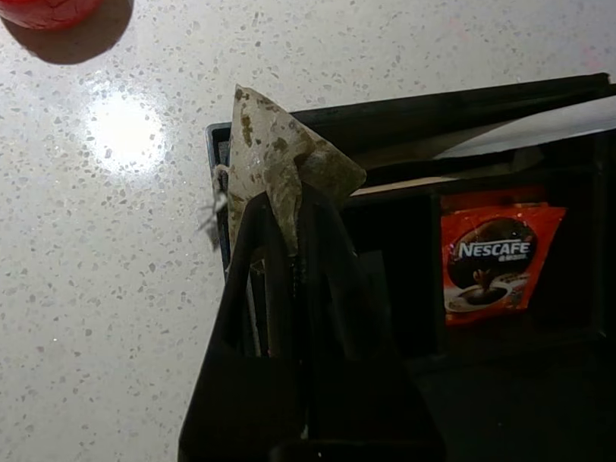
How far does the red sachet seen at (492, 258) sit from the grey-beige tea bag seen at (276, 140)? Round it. 17 cm.
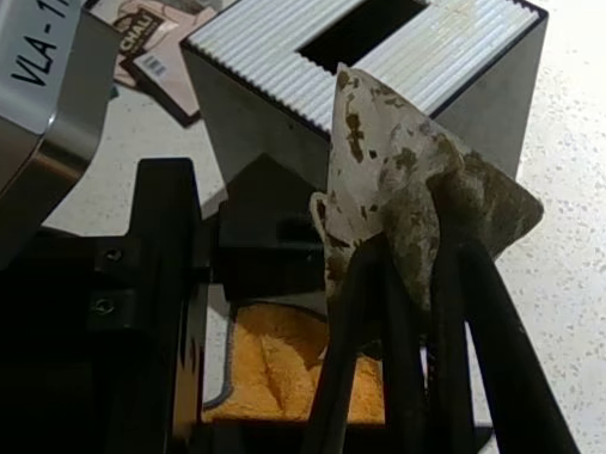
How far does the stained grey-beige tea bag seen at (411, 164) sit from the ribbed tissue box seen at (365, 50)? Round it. 30 cm.
